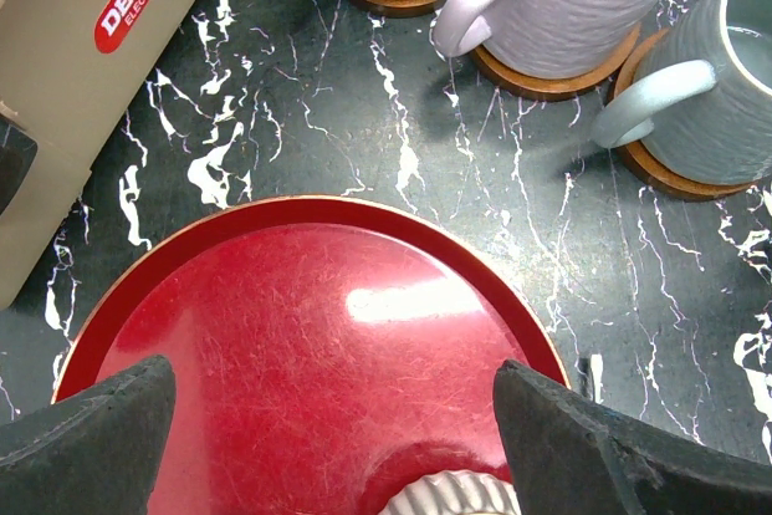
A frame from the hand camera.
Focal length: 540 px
Printed on a clear overhead transparency and flipped over, which side of the ribbed grey mug at (711, 102) would the cream mug at (550, 37) show up on, right or left? Answer: right
Would the ribbed grey mug at (711, 102) survive a crop that discards everything to the left of the gripper? Answer: yes
